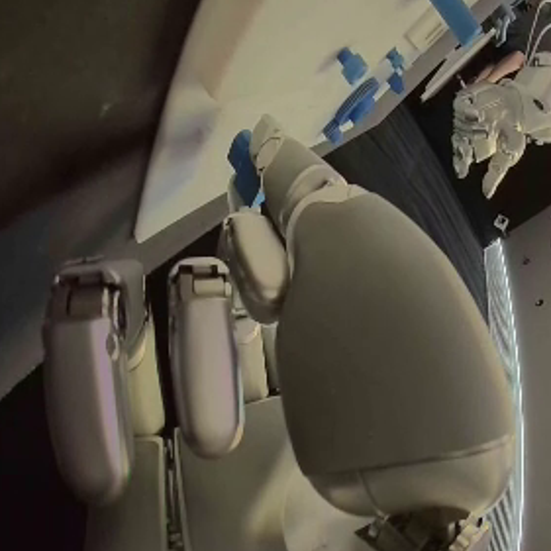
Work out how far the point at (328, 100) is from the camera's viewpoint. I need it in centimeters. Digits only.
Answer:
20.6
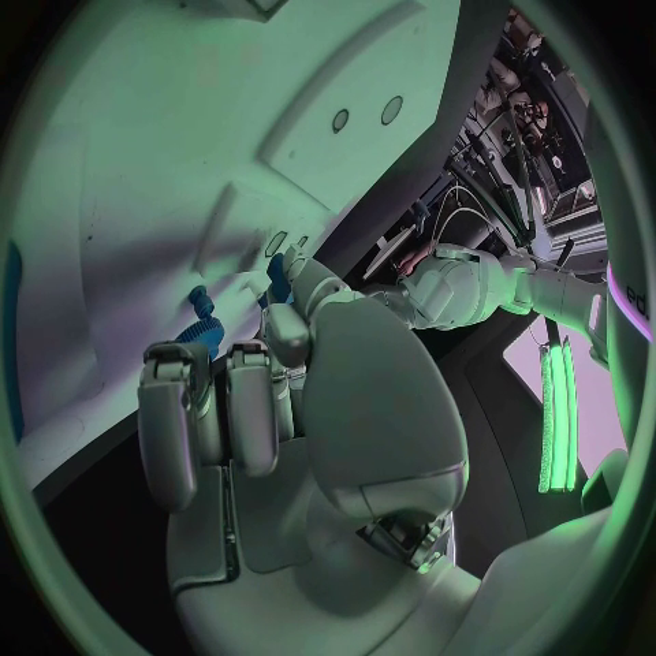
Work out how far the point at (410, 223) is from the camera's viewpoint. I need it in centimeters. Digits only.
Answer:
135.0
